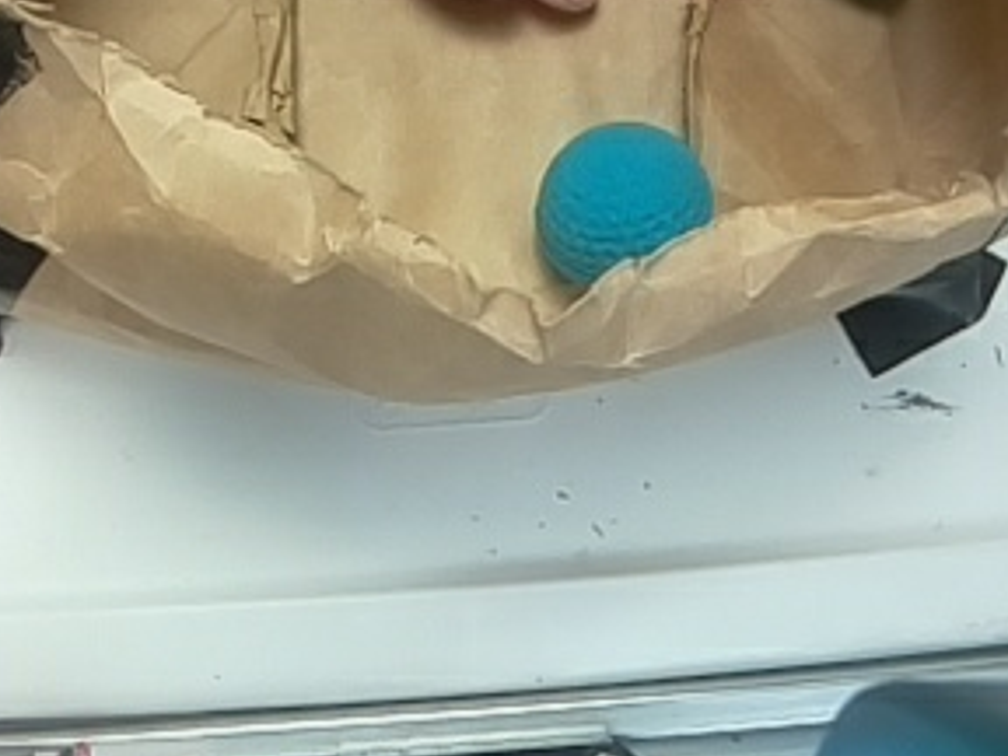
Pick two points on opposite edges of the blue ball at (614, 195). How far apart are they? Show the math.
Physical size ~ 3.9 cm
Endpoints: (541, 232), (694, 155)
Size in pixels = sqrt((694 - 541)**2 + (232 - 155)**2) = 171 px
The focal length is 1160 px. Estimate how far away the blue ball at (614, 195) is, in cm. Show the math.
Depth = focal length * physical size / size in pixels = 1160 * 3.9 / 171 = 26.5 cm
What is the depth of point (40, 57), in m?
0.175
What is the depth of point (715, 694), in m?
0.277
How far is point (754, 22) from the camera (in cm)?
29.7
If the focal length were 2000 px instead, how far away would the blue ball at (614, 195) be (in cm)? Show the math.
Depth = focal length * physical size / size in pixels = 2000 * 3.9 / 171 = 45.6 cm
